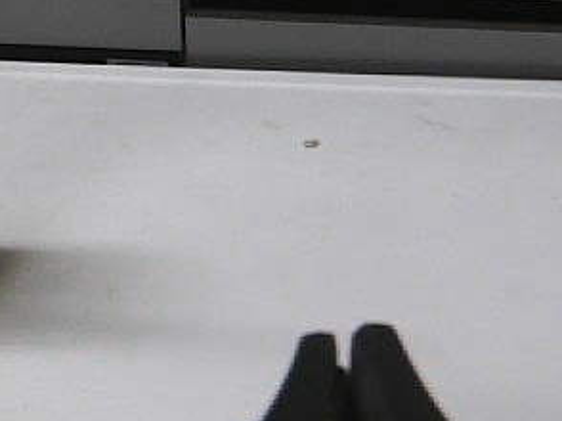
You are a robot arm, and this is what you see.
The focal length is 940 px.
Between the surface at column 0, row 280 and the surface at column 2, row 408, the one that comes first in depth is the surface at column 2, row 408.
In this image, the depth of the surface at column 69, row 111 is roughly 53.9 centimeters.
For the surface at column 287, row 335 versus the surface at column 341, row 209, the deeper object is the surface at column 341, row 209.
Looking through the camera, the surface at column 455, row 389 is about 35.5 centimeters away.
